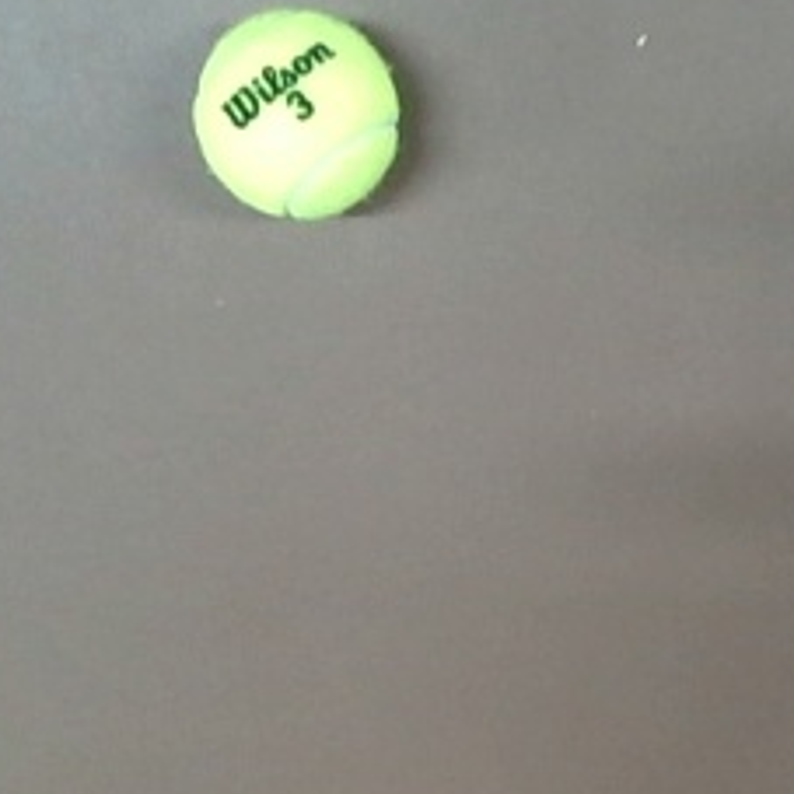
- width of the ball at 295,110?
- about 7 centimeters
- Quick one: depth of the ball at 295,110?
- about 44 centimeters
